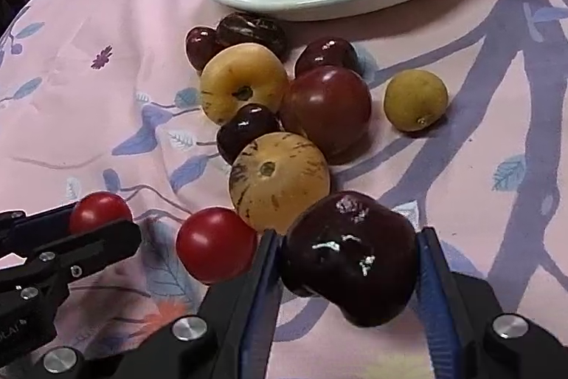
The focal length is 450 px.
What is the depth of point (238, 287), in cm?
9.0
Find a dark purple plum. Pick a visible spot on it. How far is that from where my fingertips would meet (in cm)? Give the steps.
Where the fingertips would meet: pixel (356, 252), depth ≈ 12.9 cm
Dark purple plum: pixel (351, 257), depth ≈ 10.5 cm
Ahead = object depth - fingertip depth = 10.5 - 12.9 = -2.4 cm
Right of the fingertips ≈ -0.1 cm
Down from the fingertips ≈ -0.5 cm
Total distance = √(ahead² + right² + down²) = √((-2.4)² + (-0.1)² + (-0.5)²) = 2.5 cm
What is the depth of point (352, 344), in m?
0.151
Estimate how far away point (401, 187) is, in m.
0.190
